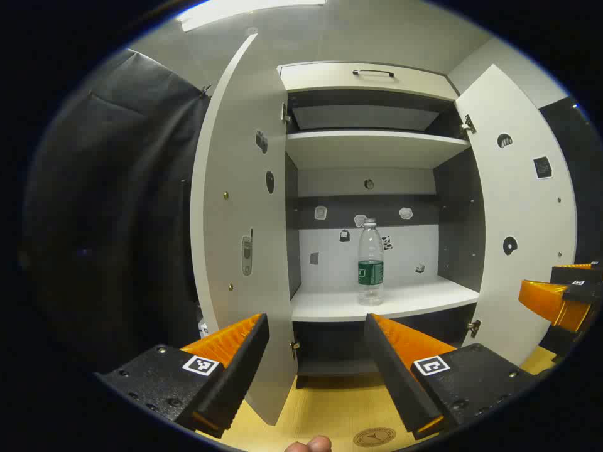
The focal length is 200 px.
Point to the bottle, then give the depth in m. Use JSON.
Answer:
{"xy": [370, 262], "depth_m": 0.418}

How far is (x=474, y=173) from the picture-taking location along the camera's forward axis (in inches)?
13.96

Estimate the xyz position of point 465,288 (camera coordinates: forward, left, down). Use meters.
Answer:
(0.387, -0.445, 0.196)

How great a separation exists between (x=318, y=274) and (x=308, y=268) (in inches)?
1.61

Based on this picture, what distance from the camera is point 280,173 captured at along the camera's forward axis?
37.2 centimetres

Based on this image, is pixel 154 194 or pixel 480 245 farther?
pixel 154 194

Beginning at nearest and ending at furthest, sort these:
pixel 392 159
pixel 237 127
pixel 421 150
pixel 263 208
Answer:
pixel 237 127 → pixel 263 208 → pixel 421 150 → pixel 392 159

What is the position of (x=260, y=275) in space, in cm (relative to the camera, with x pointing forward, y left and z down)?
(24.6, 5.3, 7.2)

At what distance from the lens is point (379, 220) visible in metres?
0.620

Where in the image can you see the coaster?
[375, 436]

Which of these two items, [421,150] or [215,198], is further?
[421,150]

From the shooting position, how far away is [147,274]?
50.6 cm

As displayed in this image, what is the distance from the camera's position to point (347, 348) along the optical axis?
48.1 centimetres

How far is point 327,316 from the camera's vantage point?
37.9 cm

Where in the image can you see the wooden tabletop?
[325, 402]

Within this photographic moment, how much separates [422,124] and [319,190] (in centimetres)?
47.5

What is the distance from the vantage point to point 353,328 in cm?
60.1

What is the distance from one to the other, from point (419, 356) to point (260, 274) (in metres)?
0.211

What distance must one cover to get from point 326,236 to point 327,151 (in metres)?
0.301

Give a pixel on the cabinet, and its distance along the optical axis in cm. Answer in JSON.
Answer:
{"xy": [372, 150], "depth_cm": 48.9}

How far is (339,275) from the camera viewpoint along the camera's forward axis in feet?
2.078
